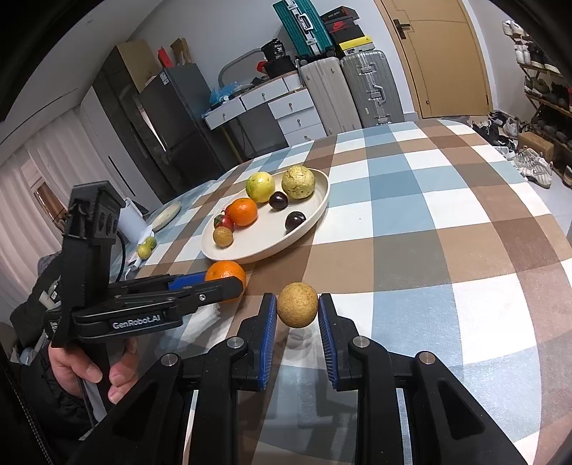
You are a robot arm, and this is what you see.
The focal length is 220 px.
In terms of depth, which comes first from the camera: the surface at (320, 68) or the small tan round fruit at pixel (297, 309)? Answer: the small tan round fruit at pixel (297, 309)
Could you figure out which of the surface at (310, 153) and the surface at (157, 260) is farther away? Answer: the surface at (310, 153)
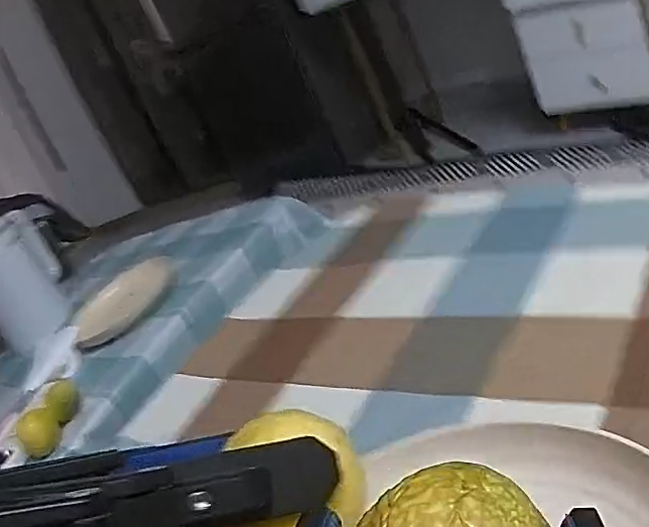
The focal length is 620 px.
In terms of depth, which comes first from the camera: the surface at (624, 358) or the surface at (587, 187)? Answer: the surface at (624, 358)
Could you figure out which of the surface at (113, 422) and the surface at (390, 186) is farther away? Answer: the surface at (390, 186)
